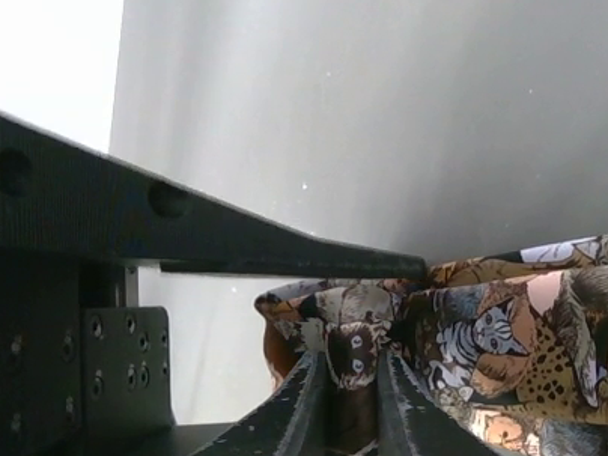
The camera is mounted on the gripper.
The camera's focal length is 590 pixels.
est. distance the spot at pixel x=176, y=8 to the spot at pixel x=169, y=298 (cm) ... 21.0
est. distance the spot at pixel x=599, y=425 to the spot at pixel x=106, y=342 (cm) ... 11.7
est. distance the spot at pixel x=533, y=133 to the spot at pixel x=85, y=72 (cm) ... 63.9
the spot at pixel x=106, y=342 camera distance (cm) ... 15.2
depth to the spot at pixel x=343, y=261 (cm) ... 14.9
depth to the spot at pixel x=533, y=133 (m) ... 0.141
